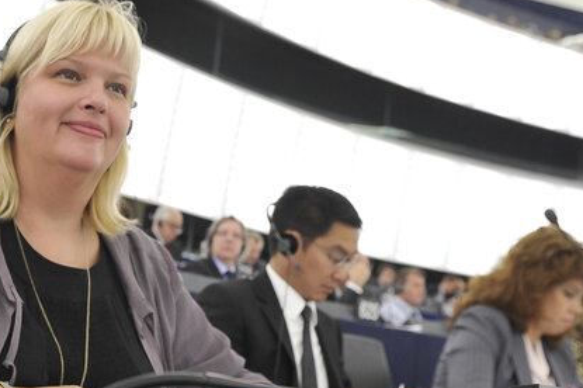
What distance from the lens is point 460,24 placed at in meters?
13.5

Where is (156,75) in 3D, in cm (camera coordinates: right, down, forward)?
(-164, -144, 968)

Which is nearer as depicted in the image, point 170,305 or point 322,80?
point 170,305

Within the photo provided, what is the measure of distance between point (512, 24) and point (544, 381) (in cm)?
1233

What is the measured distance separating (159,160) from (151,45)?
1.41 metres

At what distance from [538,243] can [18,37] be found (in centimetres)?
180

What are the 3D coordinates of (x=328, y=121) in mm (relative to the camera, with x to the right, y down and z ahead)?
(527, -1068, 12084)

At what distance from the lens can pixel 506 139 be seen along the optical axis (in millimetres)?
14116

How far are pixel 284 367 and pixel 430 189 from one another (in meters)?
11.4

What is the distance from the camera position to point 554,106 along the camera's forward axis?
46.7ft

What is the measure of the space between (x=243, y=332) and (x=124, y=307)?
1084mm

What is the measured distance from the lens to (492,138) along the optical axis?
14011 millimetres

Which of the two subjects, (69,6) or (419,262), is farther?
(419,262)

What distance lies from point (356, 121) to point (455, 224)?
9.30ft

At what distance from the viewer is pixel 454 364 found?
244cm

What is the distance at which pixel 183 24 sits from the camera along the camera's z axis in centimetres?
1014

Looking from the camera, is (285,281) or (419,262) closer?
(285,281)

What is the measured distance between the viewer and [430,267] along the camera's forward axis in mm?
13661

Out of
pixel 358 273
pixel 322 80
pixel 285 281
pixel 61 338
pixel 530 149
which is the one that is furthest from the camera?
pixel 530 149

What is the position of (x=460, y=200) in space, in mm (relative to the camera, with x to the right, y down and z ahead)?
(2826, 120, 13916)

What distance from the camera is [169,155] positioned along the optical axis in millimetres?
9922

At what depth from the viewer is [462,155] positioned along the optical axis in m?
13.8

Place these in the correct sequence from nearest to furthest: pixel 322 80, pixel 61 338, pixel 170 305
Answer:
1. pixel 61 338
2. pixel 170 305
3. pixel 322 80
